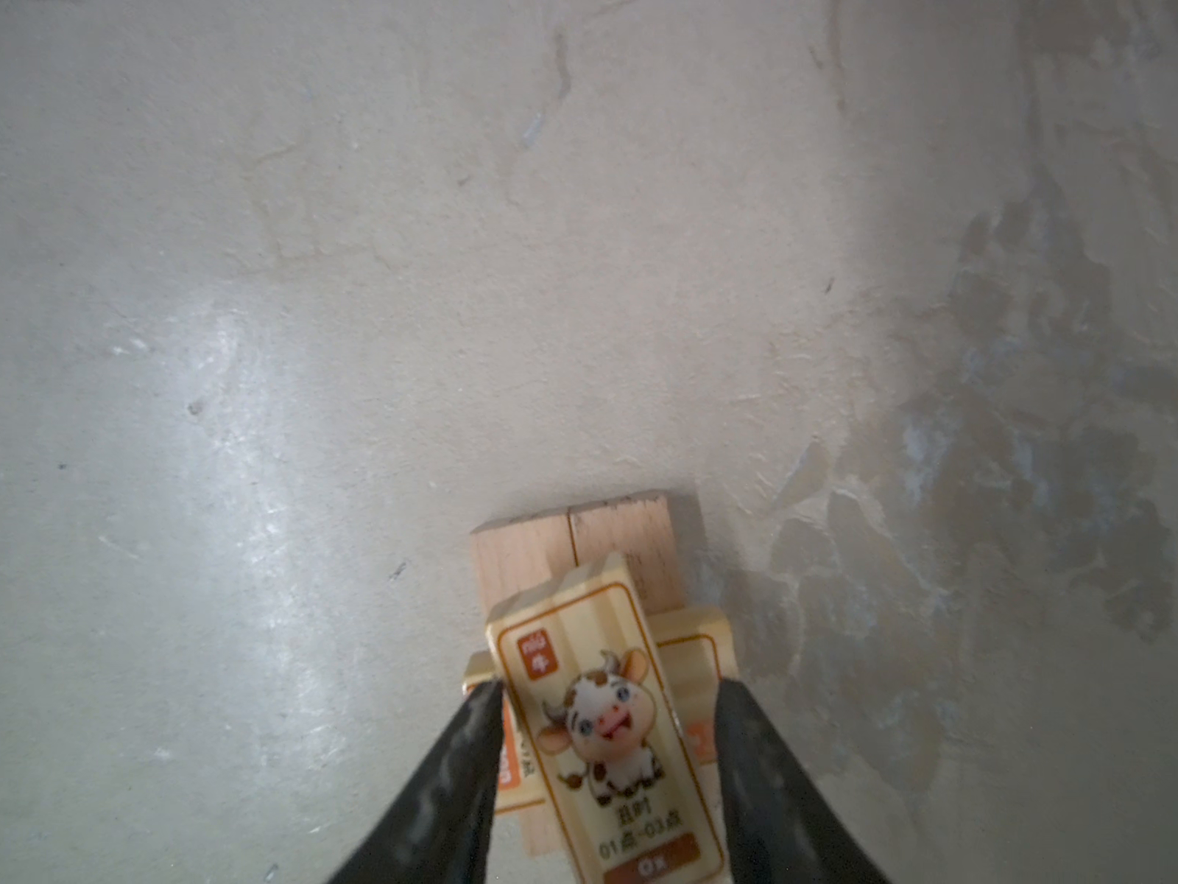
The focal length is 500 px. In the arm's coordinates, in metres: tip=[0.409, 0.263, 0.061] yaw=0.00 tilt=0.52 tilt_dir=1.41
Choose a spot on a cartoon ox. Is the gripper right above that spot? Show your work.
Cartoon ox: at (605, 716)
Spot straight below the gripper: (604, 719)
Offset right in the image ≈ 0.000 m
Offset up in the image ≈ 0.001 m
Image right, in the arm's axes = (cos(yaw), sin(yaw)) = (cos(0.00), sin(0.00)) = (1.000, 0.000)
Image up, in the arm's axes = (-sin(yaw), cos(yaw)) = (0.000, 1.000)
Move = offset right × image right + offset up × image up = 0.000 × (1.000, 0.000) + 0.001 × (0.000, 1.000) = (0.000, 0.001) m
New position = tip + move = (0.409, 0.263) + (0.000, 0.001) = (0.409, 0.264) m
Distance to move = √(0.000² + 0.001²) = 0.001 m
Lined up (within 0.02 m)? 0.001 < 0.02, so yes
